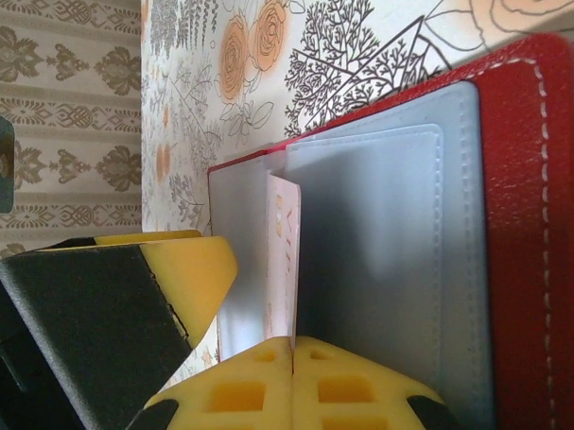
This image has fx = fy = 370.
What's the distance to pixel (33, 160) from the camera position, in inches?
In camera coordinates, pixel (33, 160) has a depth of 19.7 inches.

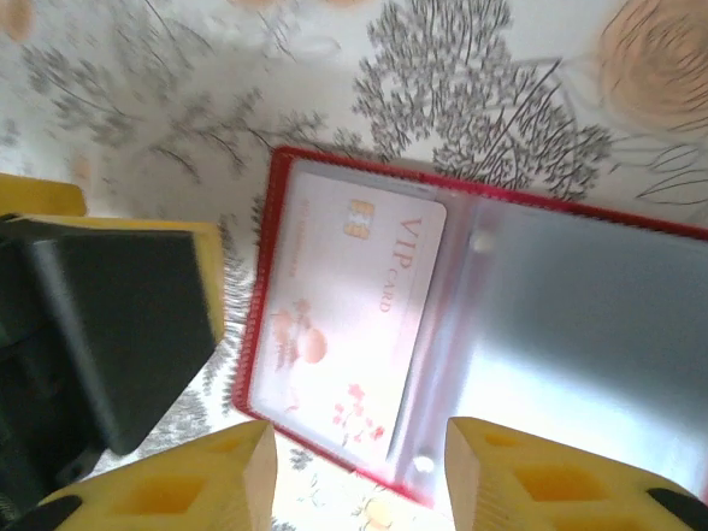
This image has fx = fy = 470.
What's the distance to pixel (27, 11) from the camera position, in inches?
In camera coordinates, pixel (27, 11) has a depth of 10.0 inches.

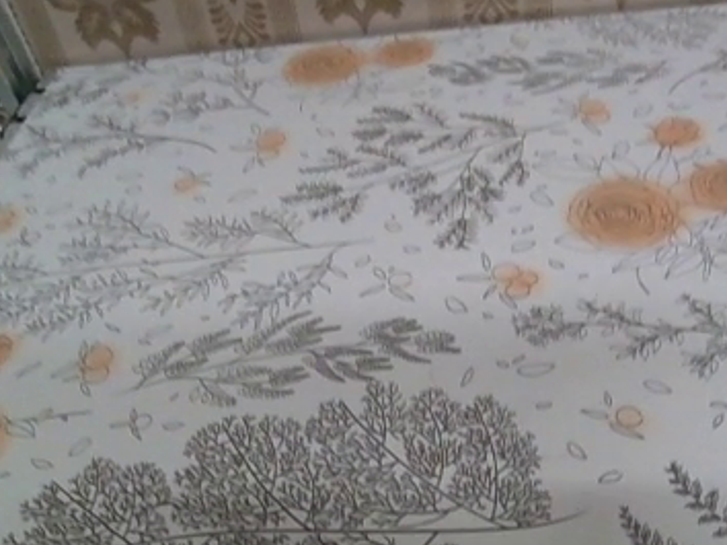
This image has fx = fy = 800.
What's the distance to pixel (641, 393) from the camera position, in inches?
In camera coordinates, pixel (641, 393) has a depth of 9.1 inches.

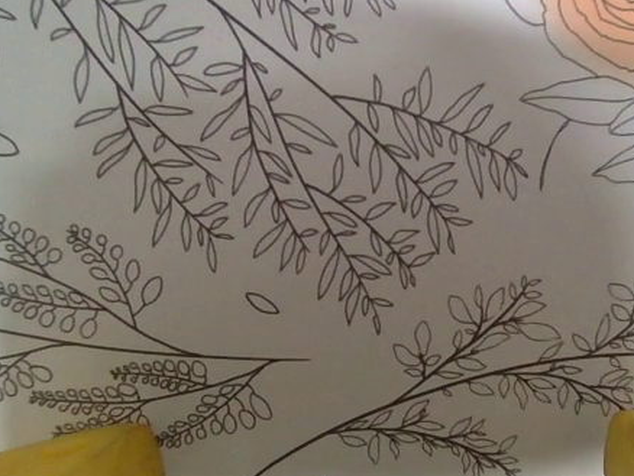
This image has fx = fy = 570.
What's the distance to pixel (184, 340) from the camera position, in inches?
In camera coordinates, pixel (184, 340) has a depth of 3.7 inches.

